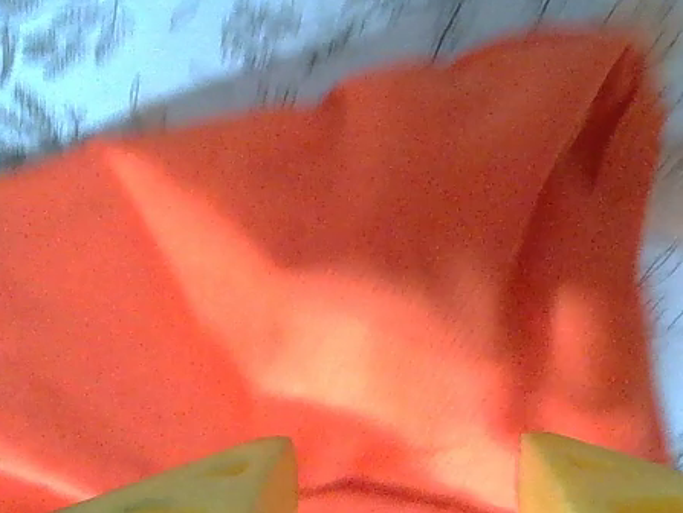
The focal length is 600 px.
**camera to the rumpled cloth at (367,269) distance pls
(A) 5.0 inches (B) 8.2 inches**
(A) 5.0 inches

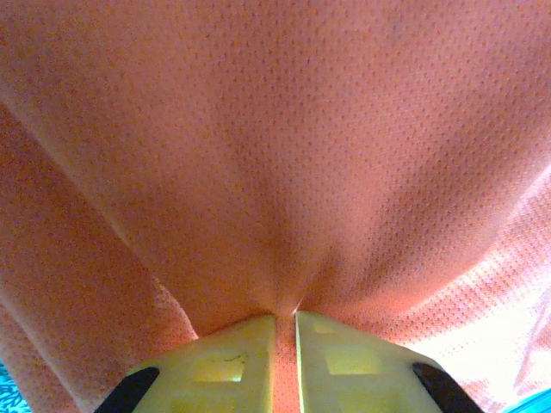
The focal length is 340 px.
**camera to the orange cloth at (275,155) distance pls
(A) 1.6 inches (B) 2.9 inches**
(B) 2.9 inches

